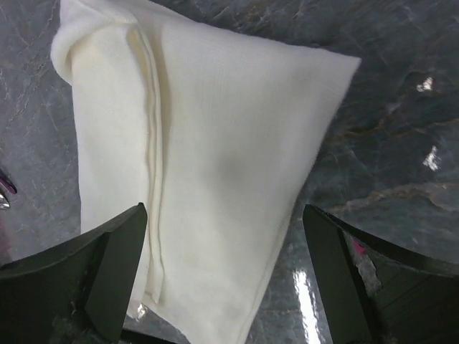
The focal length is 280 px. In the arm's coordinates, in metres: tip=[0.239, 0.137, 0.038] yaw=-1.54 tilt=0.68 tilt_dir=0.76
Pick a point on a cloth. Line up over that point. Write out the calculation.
Cloth: at (203, 120)
Going straight down, the gripper lands at: (244, 193)
Error right in the image ≈ -0.026 m
Error up in the image ≈ 0.043 m
Image right, in the arm's axes = (cos(yaw), sin(yaw)) = (cos(-1.54), sin(-1.54)) = (0.031, -1.000)
Image up, in the arm's axes = (-sin(yaw), cos(yaw)) = (1.000, 0.031)
Move = error right × image right + error up × image up = -0.026 × (0.031, -1.000) + 0.043 × (1.000, 0.031) = (0.042, 0.027) m
New position = tip + move = (0.239, 0.137) + (0.042, 0.027) = (0.281, 0.164) m
Distance to move = √(0.042² + 0.027²) = 0.050 m
Lined up to begin with (within 0.02 m)? 0.050 ≥ 0.02, so no
